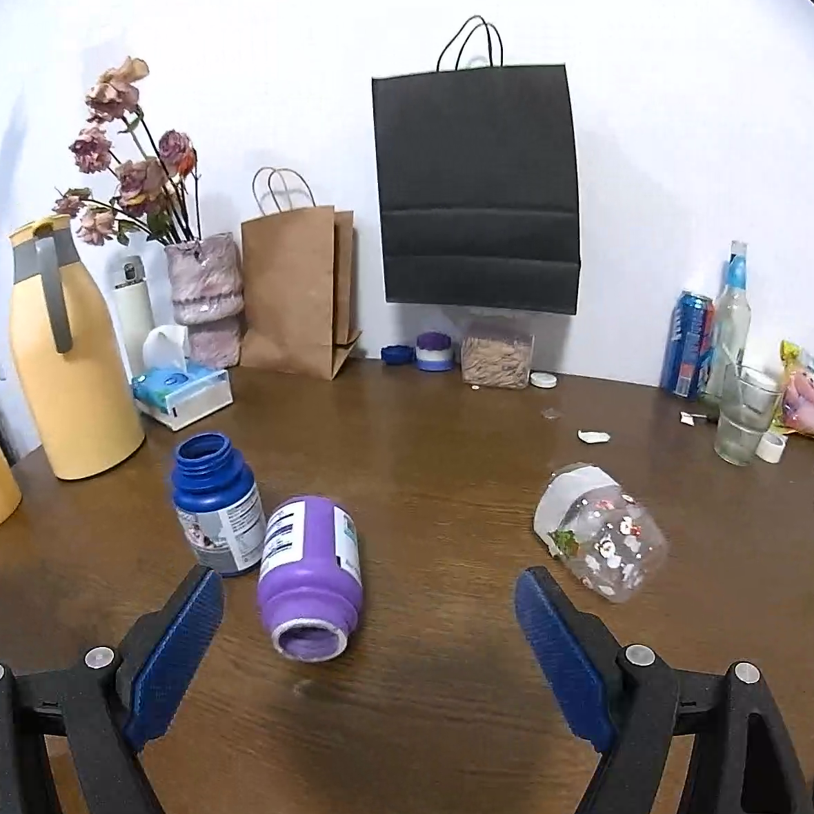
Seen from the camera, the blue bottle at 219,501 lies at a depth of 0.269 m.
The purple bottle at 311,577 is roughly 0.060 m across.
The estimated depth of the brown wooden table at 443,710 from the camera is 0.204 m.
